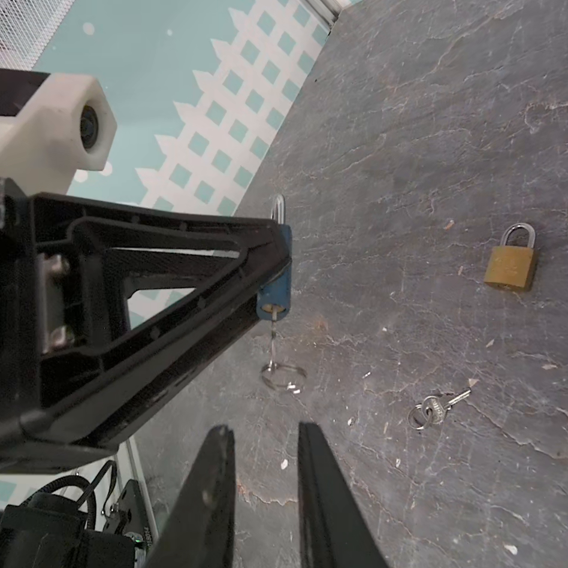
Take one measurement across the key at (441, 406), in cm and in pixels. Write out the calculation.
Physical size ≈ 3.7 cm
Opposite edges: (408, 418), (463, 399)
Size in pixels = √((463 - 408)² + (418 - 399)²) = 58 px
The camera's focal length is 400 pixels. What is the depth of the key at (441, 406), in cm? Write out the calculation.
Distance from the camera = focal length × physical size / size in pixels = 400 × 3.7 / 58 = 25.5 cm
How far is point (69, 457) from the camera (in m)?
0.113
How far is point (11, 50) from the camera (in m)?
0.442
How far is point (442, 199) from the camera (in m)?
0.327
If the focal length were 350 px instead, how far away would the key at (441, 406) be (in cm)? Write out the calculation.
Distance from the camera = focal length × physical size / size in pixels = 350 × 3.7 / 58 = 22.3 cm
